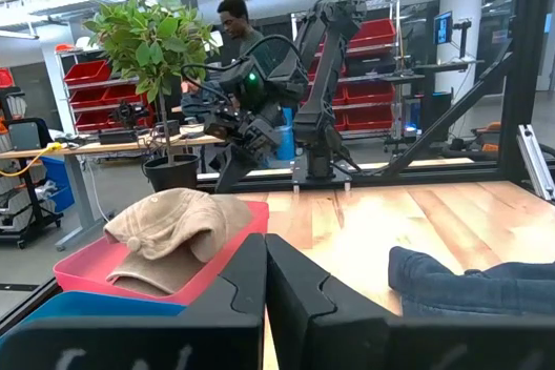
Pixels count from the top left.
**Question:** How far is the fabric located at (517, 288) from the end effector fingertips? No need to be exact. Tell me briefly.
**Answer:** It measures 11 inches.

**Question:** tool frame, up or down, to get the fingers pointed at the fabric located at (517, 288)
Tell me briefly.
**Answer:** It's down.

